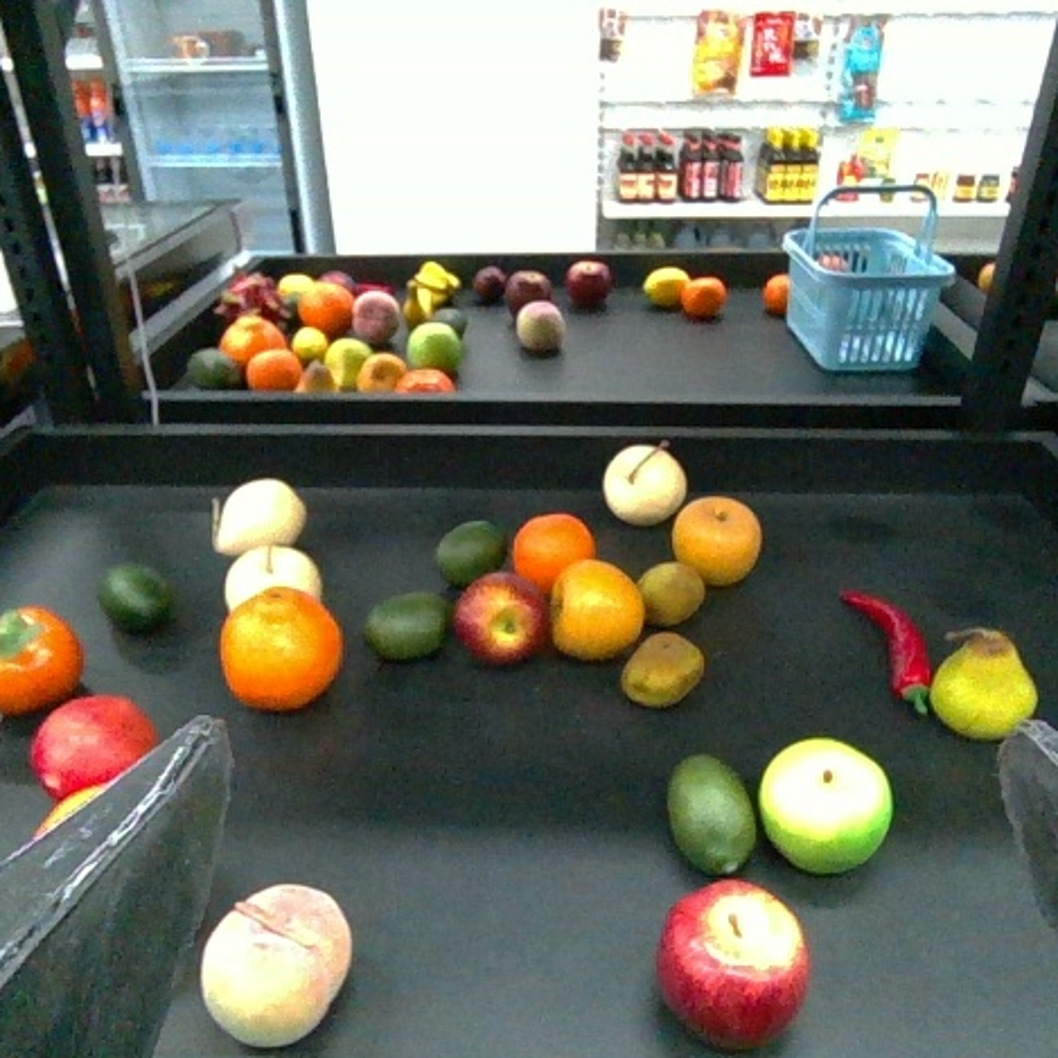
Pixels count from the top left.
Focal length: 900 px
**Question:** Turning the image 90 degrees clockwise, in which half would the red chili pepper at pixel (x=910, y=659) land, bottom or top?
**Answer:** bottom

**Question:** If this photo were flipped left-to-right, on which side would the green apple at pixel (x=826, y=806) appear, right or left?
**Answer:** left

